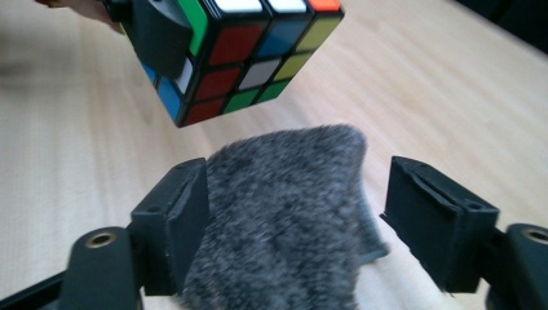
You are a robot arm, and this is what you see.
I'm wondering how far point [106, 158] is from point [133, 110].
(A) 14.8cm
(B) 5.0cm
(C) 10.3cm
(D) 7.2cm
(B)
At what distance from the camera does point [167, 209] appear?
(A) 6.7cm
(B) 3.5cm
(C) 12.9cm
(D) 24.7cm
(A)
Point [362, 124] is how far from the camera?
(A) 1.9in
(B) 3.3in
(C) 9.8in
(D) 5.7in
(C)
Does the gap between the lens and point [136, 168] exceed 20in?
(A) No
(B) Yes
(A)
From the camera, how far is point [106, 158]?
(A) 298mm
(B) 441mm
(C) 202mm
(C)
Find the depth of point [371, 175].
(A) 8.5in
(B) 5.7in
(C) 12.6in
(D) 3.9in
(A)
